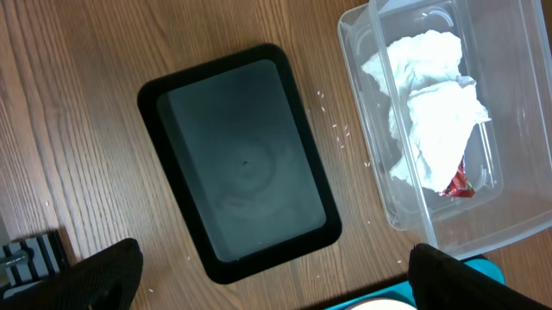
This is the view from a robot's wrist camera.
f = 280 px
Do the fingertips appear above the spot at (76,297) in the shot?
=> Yes
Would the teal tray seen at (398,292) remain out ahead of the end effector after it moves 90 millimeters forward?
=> Yes
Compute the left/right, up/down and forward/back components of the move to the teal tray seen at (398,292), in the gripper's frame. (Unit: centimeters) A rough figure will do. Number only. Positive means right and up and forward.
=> (19, -31, 22)
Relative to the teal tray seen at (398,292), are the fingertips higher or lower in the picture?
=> Higher
